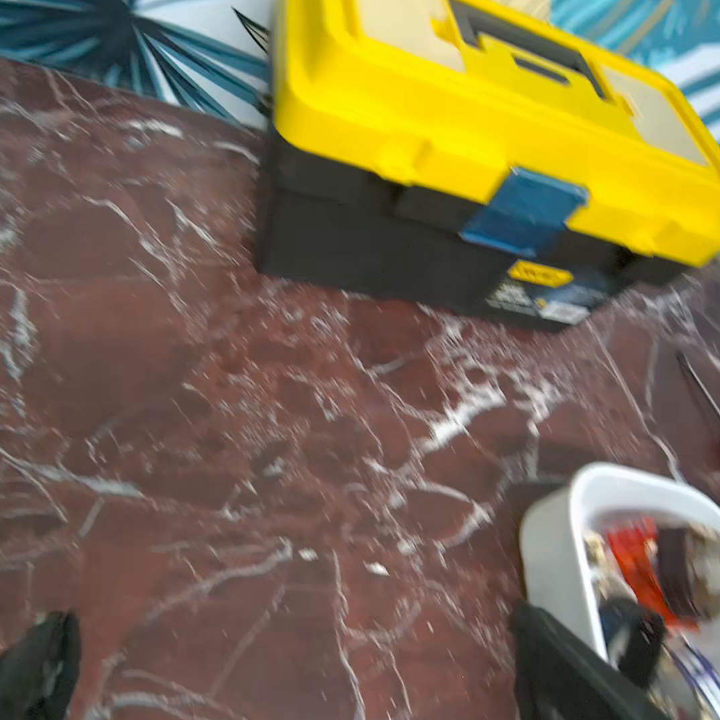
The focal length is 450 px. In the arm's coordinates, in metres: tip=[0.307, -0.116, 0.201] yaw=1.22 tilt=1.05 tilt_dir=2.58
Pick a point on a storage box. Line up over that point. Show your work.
Storage box: at (493, 171)
Going straight down, the gripper lands at: (176, 651)
Gap right in the picture ≈ 0.144 m
Gap up in the picture ≈ 0.241 m
Picture right, in the arm's axes = (cos(yaw), sin(yaw)) = (cos(1.22), sin(1.22)) = (0.344, 0.939)
Picture up, in the arm's axes = (-sin(yaw), cos(yaw)) = (-0.939, 0.344)
Move = gap right * picture right + gap up * picture up = 0.144 * (0.344, 0.939) + 0.241 * (-0.939, 0.344) = (-0.177, 0.218) m
New position = tip + move = (0.307, -0.116) + (-0.177, 0.218) = (0.130, 0.102) m
Distance to move = sqrt((-0.177)^2 + 0.218^2) = 0.281 m
Lined up already (within 0.02 m)? 0.281 >= 0.02, so no
